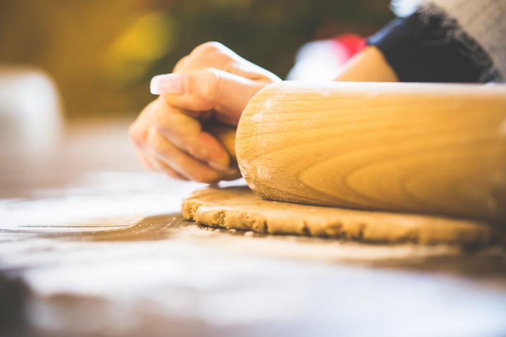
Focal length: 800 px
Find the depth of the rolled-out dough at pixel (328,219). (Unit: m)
0.437 m

